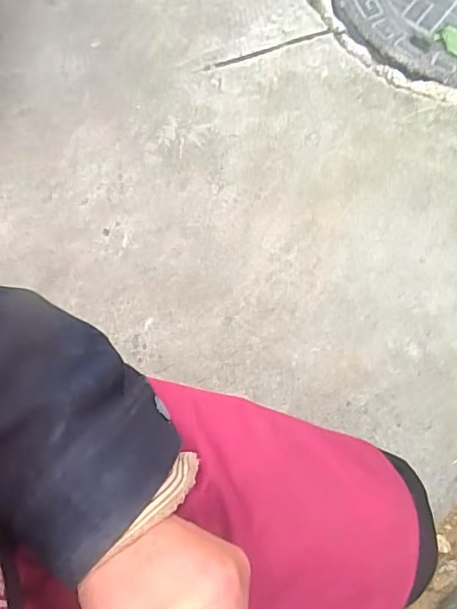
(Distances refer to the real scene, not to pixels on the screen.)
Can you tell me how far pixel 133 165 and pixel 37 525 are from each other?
76.5 cm

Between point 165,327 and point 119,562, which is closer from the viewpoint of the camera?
point 119,562

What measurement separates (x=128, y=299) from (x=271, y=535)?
0.537 metres

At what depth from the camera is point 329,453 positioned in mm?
438

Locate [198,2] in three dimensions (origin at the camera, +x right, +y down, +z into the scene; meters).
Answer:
(-0.053, -0.561, 1.098)

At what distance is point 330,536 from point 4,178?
2.662 feet

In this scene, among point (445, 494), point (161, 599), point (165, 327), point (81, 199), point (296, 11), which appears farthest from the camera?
point (296, 11)

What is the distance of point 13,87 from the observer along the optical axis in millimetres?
1024

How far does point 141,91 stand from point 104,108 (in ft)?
0.237

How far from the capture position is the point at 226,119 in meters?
0.984

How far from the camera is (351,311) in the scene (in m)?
0.831

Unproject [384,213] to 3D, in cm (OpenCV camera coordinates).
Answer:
(26.2, -14.6, 90.3)

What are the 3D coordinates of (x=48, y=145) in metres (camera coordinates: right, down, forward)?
(-0.310, -0.267, 0.982)

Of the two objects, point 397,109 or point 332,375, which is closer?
point 332,375

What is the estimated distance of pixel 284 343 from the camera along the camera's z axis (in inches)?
31.90

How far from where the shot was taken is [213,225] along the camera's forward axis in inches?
35.35

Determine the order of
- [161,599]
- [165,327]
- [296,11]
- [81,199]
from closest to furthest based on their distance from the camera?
[161,599] → [165,327] → [81,199] → [296,11]

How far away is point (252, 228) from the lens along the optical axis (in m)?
0.890

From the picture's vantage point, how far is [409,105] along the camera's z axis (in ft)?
3.282

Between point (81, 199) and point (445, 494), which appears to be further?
point (81, 199)

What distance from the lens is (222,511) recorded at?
0.371m

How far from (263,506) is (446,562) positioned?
46.1 cm

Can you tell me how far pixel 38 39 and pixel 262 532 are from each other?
3.334 ft
